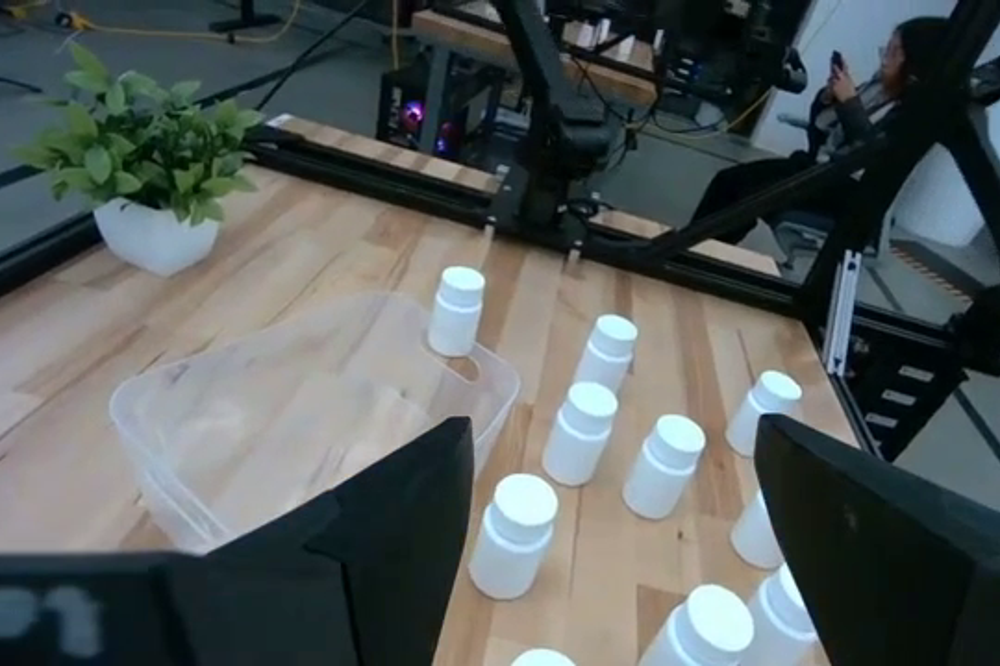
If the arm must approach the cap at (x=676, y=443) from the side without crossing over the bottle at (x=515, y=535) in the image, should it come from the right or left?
Right.
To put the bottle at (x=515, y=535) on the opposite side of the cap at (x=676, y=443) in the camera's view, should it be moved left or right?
Right.
